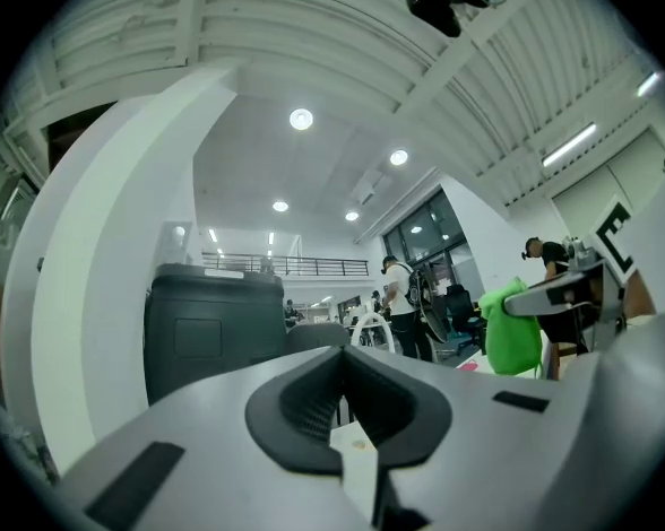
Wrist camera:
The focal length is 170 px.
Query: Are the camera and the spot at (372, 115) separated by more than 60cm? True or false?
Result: True.
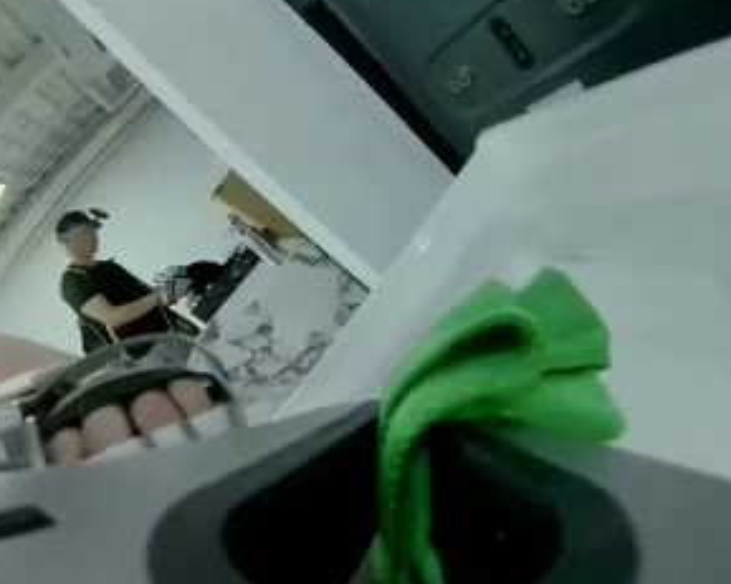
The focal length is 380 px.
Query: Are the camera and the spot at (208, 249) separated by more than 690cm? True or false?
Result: False.
